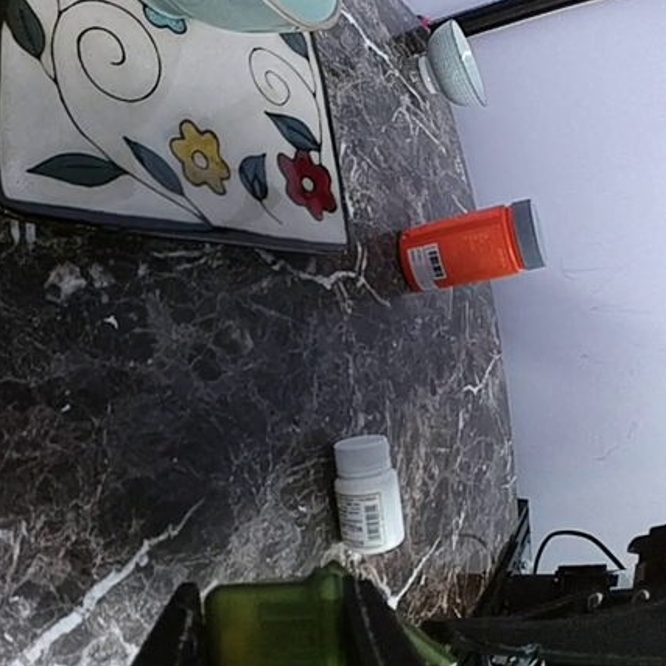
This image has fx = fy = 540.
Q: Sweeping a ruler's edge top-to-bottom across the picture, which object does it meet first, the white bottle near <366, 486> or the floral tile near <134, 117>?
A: the floral tile
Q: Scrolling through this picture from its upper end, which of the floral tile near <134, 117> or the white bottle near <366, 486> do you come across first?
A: the floral tile
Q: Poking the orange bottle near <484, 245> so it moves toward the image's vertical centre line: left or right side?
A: right
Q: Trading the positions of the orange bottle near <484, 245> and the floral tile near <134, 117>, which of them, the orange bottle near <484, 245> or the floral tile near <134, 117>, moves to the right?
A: the floral tile
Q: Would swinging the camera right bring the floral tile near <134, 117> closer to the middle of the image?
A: no
